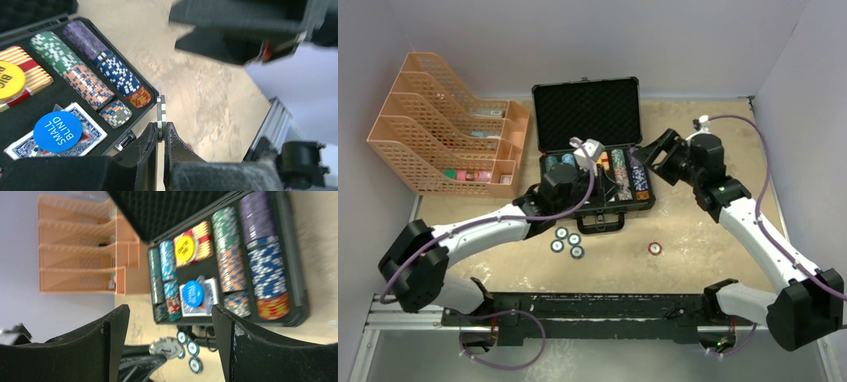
Measure the straight-line distance from the held chip located at (167, 347) to the surface at (163, 234). Roughly is fine. Reply in plain English.
Straight-line distance, the held chip located at (167, 347) to the surface at (163, 234): 0.29 m.

Check: the held chip located at (167, 347) nearer than 0.1 m to camera? Yes or no?
No

does the camera sit more than 0.05 m from the surface at (257, 359)
Yes or no?
Yes

